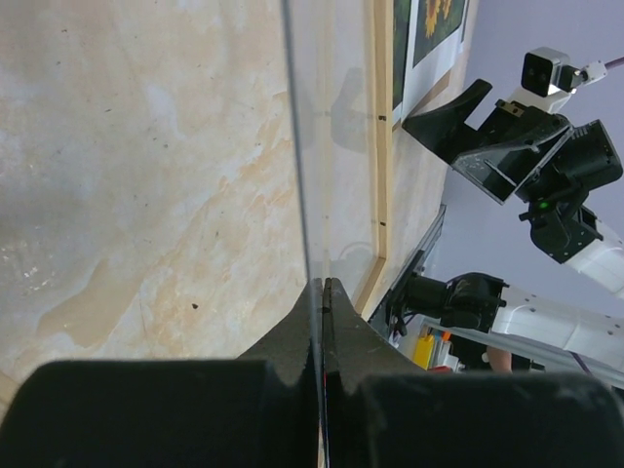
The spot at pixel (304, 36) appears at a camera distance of 24.0 centimeters.
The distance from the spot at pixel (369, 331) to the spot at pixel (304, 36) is 19.8 centimeters.
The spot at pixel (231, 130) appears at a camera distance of 20.1 centimeters.
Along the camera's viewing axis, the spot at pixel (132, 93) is 14.6 centimeters out.
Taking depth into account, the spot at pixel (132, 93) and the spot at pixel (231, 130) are 5.9 centimeters apart.
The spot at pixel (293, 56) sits 23.5 centimeters from the camera.
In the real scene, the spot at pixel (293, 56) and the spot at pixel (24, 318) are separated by 18.0 centimeters, point to point.
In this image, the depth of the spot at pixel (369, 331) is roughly 9.6 centimeters.
